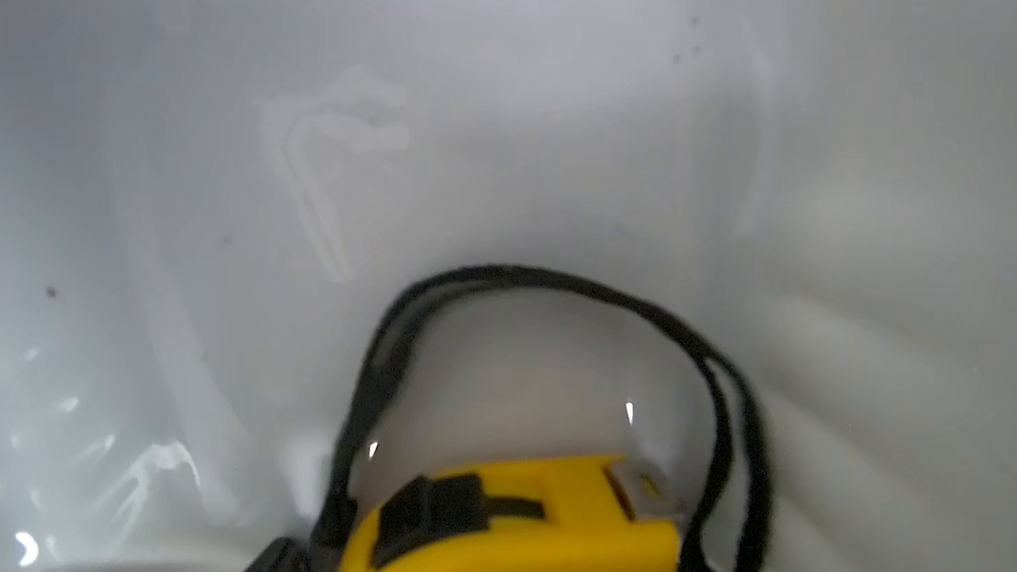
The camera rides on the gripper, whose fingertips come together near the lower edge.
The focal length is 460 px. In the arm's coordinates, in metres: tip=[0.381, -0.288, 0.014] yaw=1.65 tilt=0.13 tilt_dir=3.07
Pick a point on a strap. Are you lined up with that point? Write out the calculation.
Strap: pixel (438, 291)
Going straight down, the gripper lands at: (466, 550)
Gap right in the picture ≈ -0.005 m
Gap up in the picture ≈ 0.057 m
Picture right, in the arm's axes = (cos(yaw), sin(yaw)) = (cos(1.65), sin(1.65)) = (-0.079, 0.997)
Picture up, in the arm's axes = (-sin(yaw), cos(yaw)) = (-0.997, -0.079)
Move = gap right × picture right + gap up × picture up = -0.005 × (-0.079, 0.997) + 0.057 × (-0.997, -0.079) = (-0.056, -0.009) m
New position = tip + move = (0.381, -0.288) + (-0.056, -0.009) = (0.325, -0.297) m
Length of the move = √((-0.056)² + (-0.009)²) = 0.057 m
Lined up (within 0.02 m)? 0.057 ≥ 0.02, so no
